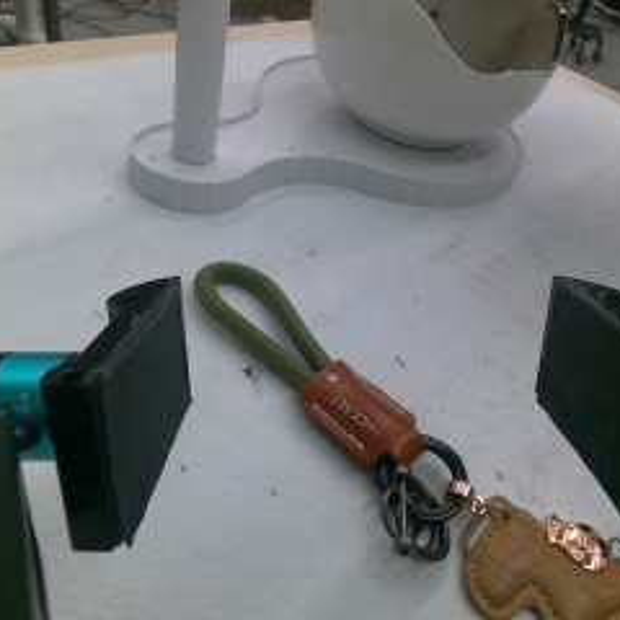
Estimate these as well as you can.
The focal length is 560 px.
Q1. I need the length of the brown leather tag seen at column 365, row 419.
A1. 1.6 in

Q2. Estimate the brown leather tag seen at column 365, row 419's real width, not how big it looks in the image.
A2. 0.8 in

